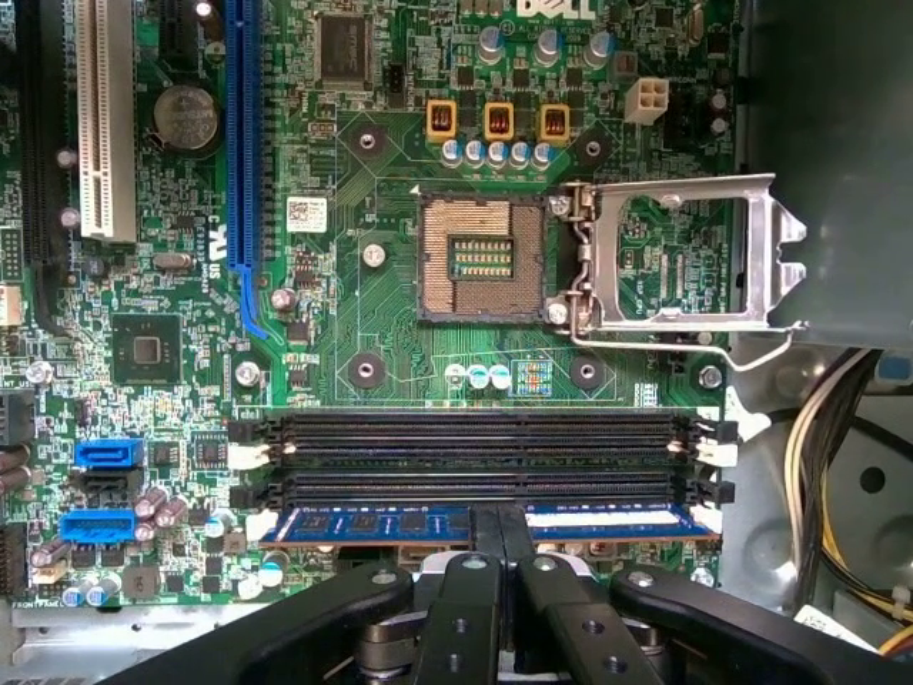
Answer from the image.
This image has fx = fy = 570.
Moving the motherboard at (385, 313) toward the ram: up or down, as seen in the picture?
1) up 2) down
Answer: 2
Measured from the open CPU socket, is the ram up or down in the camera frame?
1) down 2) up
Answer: 1
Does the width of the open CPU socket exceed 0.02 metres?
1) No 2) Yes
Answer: 2
